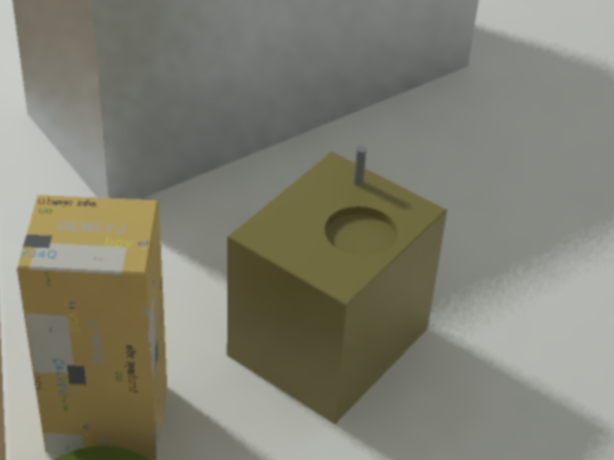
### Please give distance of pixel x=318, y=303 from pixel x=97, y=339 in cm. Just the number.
9.2

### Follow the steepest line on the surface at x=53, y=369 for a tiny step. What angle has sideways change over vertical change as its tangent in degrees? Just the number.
0

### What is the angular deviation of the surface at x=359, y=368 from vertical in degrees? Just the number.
0

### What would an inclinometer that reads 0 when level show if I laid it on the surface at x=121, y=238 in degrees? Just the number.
0

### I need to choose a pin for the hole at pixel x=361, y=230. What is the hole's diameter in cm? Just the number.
3.1

